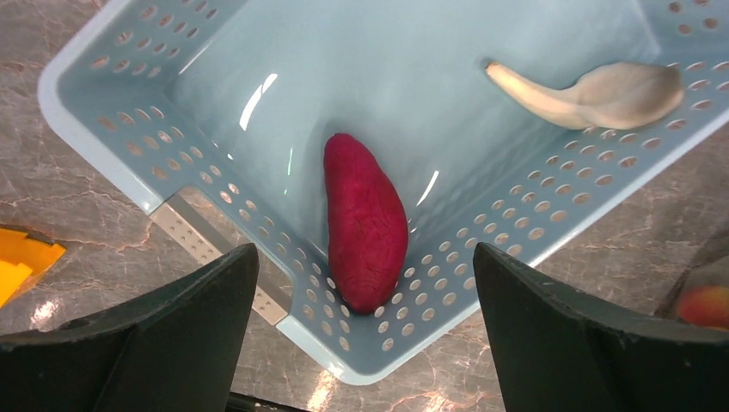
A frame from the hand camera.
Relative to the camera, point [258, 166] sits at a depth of 24.1 cm.
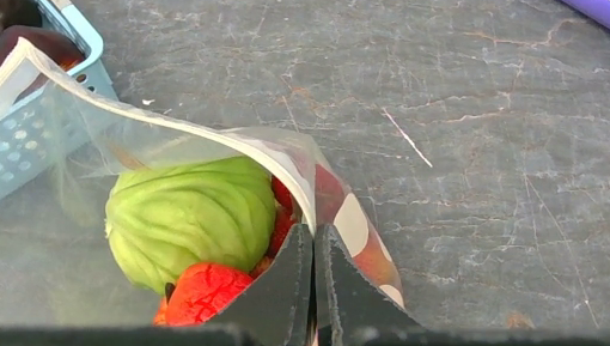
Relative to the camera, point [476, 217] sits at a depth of 39.6 cm.
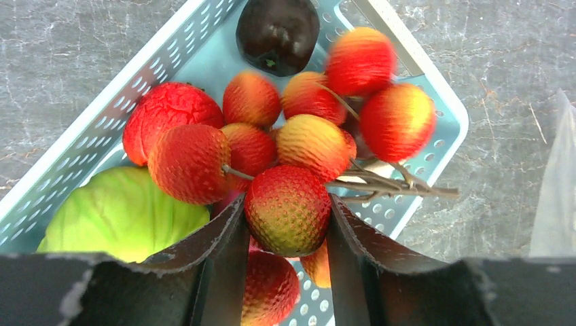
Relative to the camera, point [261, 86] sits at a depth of 19.5 cm.
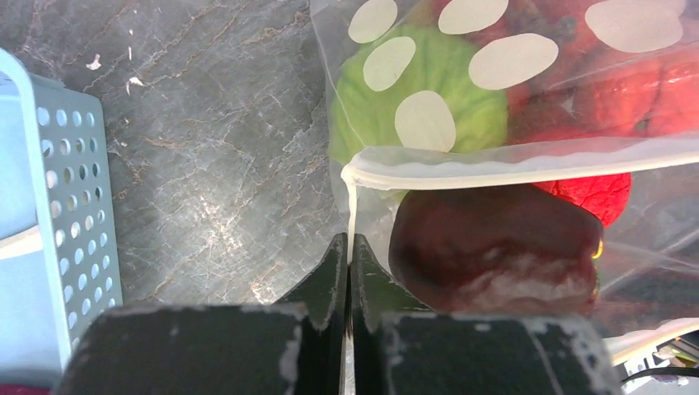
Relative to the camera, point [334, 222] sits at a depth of 27.3 cm.
